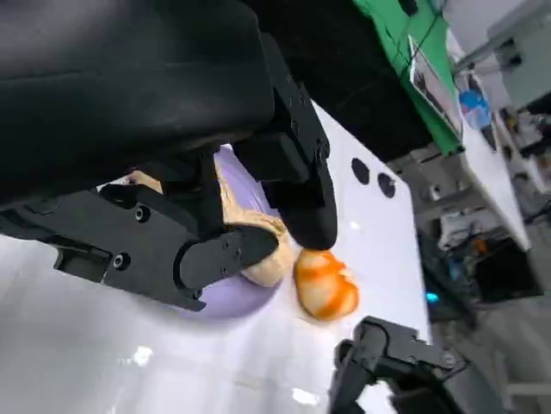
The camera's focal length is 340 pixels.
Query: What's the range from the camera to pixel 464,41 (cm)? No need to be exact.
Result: 178 cm.
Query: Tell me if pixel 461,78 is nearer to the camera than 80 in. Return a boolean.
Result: True
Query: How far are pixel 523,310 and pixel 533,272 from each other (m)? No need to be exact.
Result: 0.44 m.
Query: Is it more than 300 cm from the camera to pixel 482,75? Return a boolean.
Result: False
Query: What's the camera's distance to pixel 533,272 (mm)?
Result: 1529 mm.
